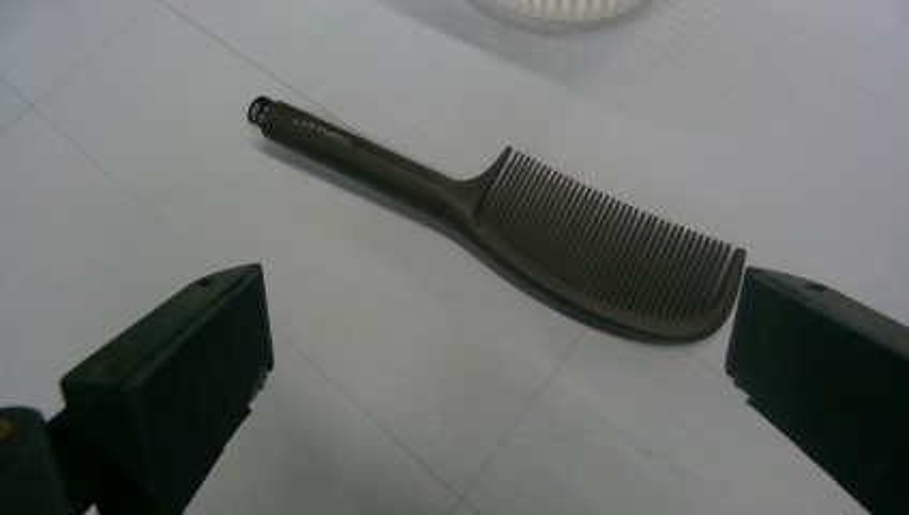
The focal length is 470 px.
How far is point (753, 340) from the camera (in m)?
0.09
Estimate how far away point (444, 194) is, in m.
0.19
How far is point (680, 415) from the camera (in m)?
0.17
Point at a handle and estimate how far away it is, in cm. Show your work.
Position in the image: (412, 183)
Opposite edges: (351, 176), (366, 141)
Size in the image = √((366 − 351)² + (176 − 141)²) = 38 px
Actual size ≈ 1.7 cm
Distance from the camera = focal length × actual size / size in the image = 470 × 1.7 / 38 = 21.0 cm
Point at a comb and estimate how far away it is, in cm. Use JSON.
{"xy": [639, 275], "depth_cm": 18.1}
